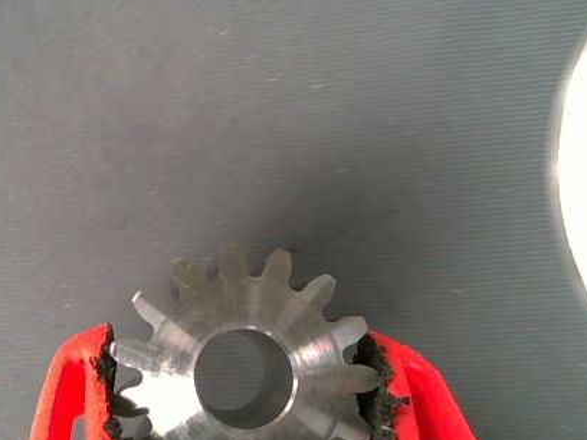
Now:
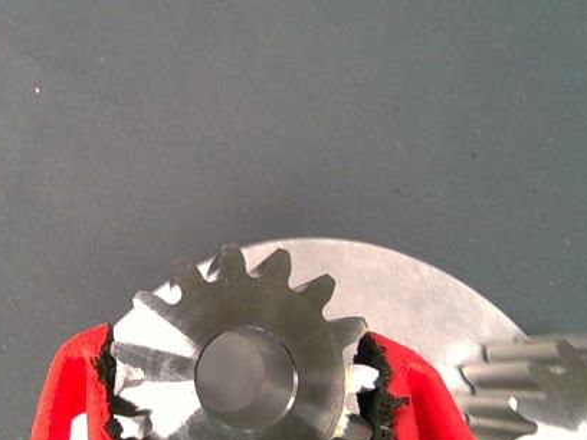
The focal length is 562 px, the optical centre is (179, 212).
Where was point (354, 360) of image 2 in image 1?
on the gripper
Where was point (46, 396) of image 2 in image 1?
on the gripper
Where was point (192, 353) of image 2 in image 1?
moved
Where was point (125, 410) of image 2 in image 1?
moved
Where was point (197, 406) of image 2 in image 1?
moved
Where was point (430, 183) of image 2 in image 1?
out of view
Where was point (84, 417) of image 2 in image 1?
on the gripper
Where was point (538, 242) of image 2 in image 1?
out of view
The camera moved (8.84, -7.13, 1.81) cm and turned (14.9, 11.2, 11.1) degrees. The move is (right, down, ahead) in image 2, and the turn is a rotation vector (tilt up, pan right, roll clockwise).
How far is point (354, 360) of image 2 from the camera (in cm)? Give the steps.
Same point in image 1: it moves with the camera, so can't triangulate
Estimated depth ≈ 9.2 cm
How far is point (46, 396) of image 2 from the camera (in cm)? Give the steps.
Same point in image 1: it moves with the camera, so can't triangulate
Estimated depth ≈ 7.7 cm
